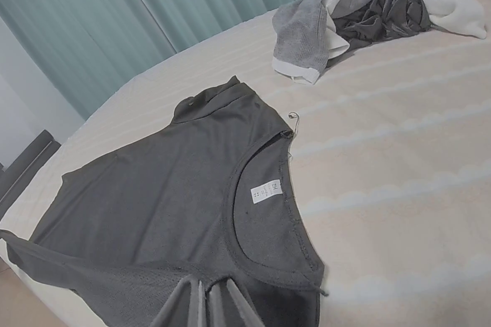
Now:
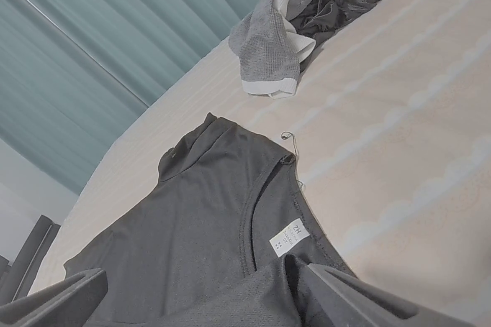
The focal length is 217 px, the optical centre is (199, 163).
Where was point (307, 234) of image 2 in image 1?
[281, 192]
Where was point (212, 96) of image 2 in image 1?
[241, 61]
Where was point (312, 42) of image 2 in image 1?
[346, 45]
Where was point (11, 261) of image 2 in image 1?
[5, 167]
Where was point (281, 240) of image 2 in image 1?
[260, 191]
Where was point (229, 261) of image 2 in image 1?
[214, 197]
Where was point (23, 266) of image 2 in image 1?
[15, 174]
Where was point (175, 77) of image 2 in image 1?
[211, 31]
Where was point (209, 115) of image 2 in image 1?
[234, 77]
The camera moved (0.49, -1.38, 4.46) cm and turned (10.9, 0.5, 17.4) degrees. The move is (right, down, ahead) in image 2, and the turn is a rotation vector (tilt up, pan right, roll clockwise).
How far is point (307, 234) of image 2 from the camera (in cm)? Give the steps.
Same point in image 1: (281, 192)
Lens distortion: too large to triangulate
Estimated depth ~ 15.4 cm
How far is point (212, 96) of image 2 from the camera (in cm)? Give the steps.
Same point in image 1: (241, 61)
Lens distortion: too large to triangulate
Estimated depth ~ 55.1 cm
